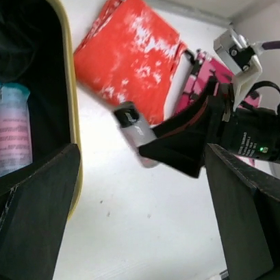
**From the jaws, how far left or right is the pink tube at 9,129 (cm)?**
Left by 21.3 cm.

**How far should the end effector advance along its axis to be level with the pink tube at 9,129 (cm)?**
16.6 cm.

